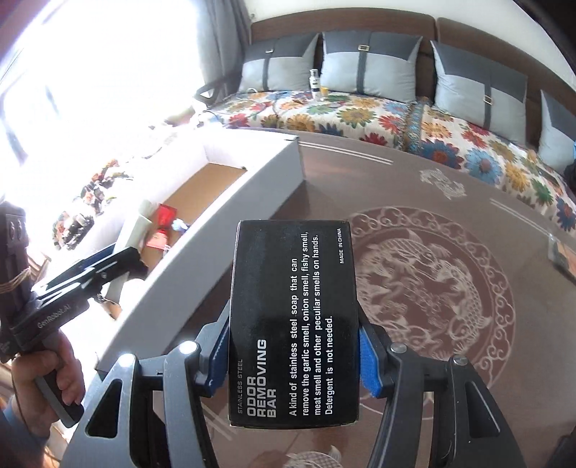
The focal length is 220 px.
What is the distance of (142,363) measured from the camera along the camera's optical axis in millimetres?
65

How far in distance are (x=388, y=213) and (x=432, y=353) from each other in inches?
9.43

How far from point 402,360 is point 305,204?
1.164ft

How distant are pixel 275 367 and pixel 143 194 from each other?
524 mm

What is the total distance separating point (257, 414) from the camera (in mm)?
73

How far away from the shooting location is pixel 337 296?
0.101 metres

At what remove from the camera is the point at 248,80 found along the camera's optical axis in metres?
1.195

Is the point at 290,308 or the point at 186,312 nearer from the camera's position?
the point at 290,308

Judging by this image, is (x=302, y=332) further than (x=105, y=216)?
No

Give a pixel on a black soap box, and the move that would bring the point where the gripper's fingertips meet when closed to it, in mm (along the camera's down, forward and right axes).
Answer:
[293, 317], offset (-5, -33, 0)

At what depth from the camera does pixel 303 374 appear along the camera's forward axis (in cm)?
8.5

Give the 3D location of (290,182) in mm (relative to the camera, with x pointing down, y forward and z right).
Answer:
(-121, 405, -2)

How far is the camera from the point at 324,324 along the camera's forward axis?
9.6cm

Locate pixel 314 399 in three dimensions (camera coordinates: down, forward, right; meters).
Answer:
(0.066, 0.079, 0.010)

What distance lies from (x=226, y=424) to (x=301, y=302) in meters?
0.243

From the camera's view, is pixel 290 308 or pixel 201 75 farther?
pixel 201 75

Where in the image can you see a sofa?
(360, 108)

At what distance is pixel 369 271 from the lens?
11.88 inches

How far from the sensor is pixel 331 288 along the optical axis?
102 mm
